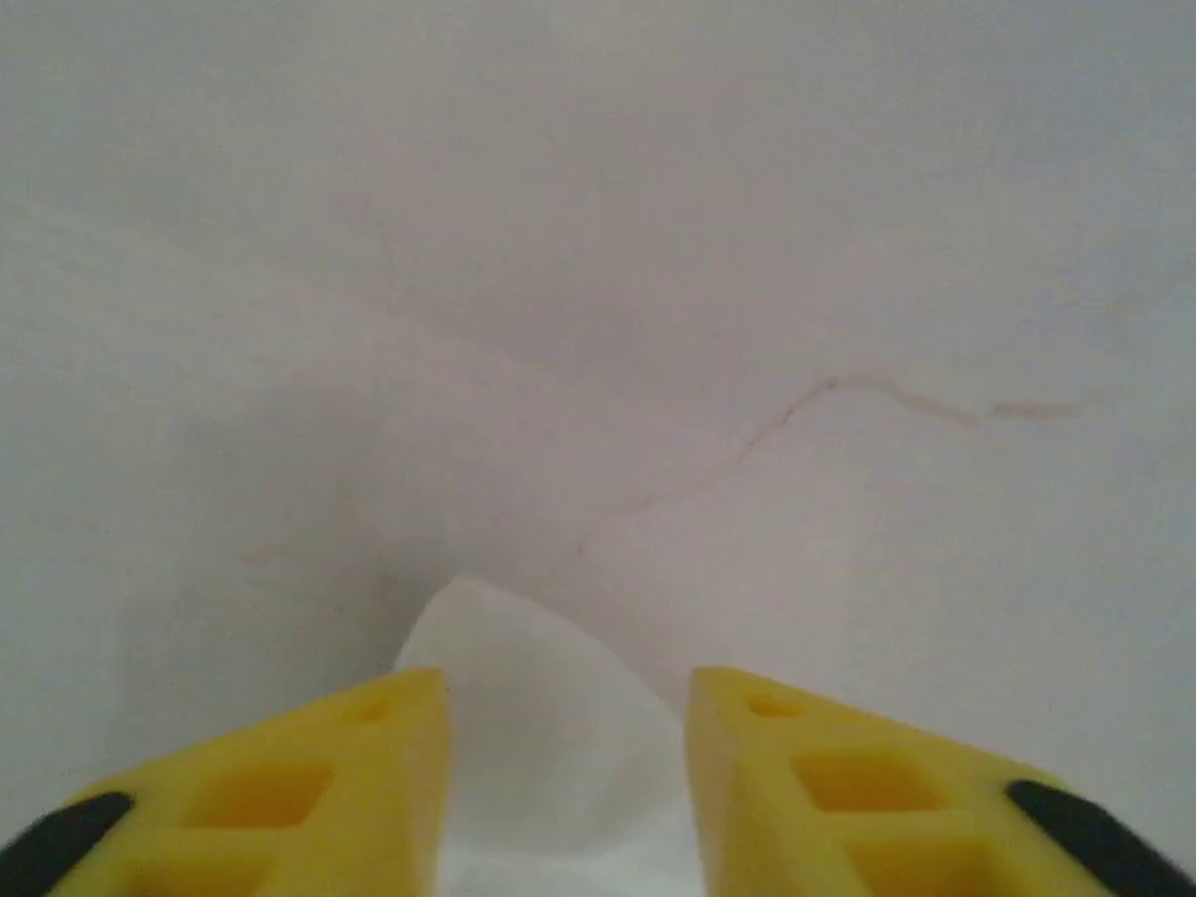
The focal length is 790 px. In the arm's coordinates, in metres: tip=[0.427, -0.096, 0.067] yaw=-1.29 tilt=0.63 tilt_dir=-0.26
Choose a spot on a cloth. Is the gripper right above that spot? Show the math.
Cloth: at (536, 739)
Going straight down, the gripper lands at: (481, 641)
Error right in the picture: about 0.010 m
Error up in the picture: about -0.017 m
Picture right, in the arm's axes = (cos(yaw), sin(yaw)) = (cos(-1.29), sin(-1.29)) = (0.277, -0.961)
Picture up, in the arm's axes = (-sin(yaw), cos(yaw)) = (0.961, 0.277)
Move = error right * picture right + error up * picture up = 0.010 * (0.277, -0.961) + (-0.017) * (0.961, 0.277) = (-0.014, -0.014) m
Target = tip + move = (0.427, -0.096) + (-0.014, -0.014) = (0.413, -0.110) m
Distance to move = sqrt((-0.014)^2 + (-0.014)^2) = 0.01980 m
Lined up (within 0.02 m)? 0.01980 < 0.02, so yes
